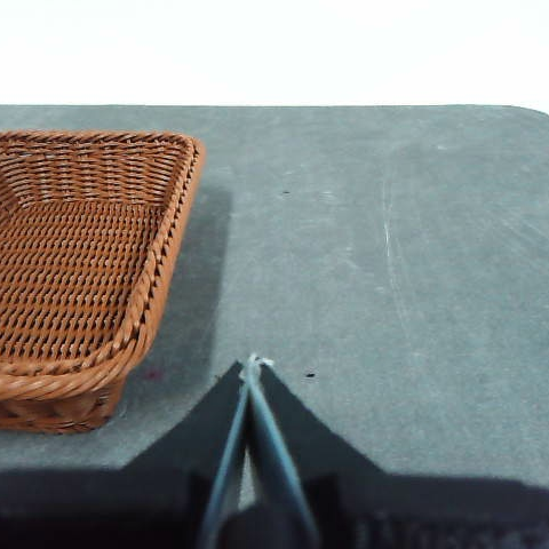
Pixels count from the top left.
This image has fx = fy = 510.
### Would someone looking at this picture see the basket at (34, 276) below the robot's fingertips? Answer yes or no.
No.

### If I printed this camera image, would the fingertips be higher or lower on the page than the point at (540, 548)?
Higher.

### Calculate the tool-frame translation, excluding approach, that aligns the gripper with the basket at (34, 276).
0.147 meters to the left, then 0.055 meters down.

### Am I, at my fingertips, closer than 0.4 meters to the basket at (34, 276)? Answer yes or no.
Yes.

